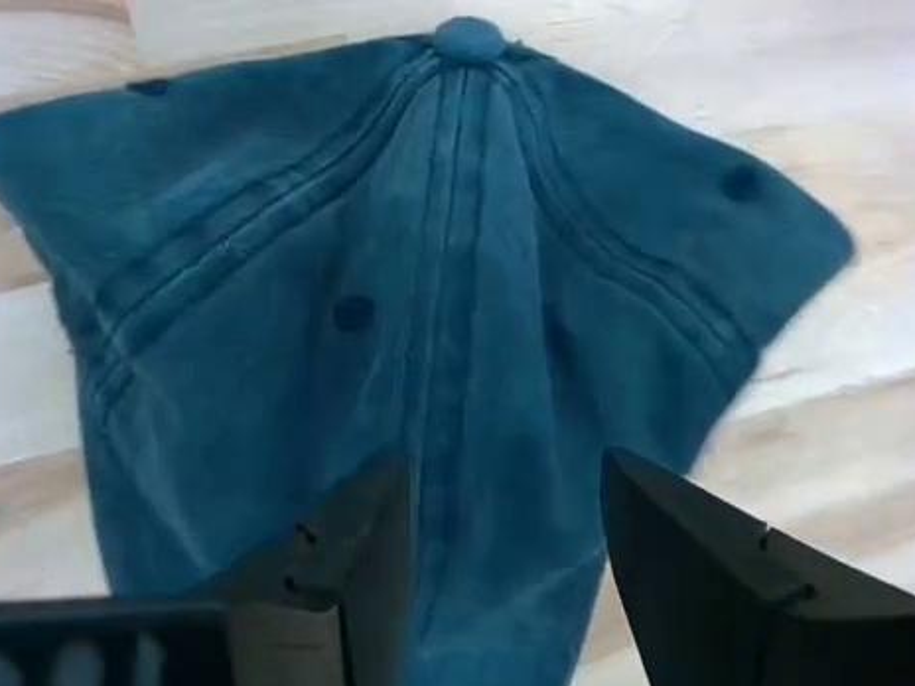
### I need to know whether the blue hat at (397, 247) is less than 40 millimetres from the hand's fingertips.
No.

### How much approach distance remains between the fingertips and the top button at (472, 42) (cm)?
9.3 centimetres.

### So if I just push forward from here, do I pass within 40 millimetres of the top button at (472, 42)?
No.

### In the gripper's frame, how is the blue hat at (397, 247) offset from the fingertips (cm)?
2.6 centimetres to the left; 2.7 centimetres up; 6.6 centimetres forward.

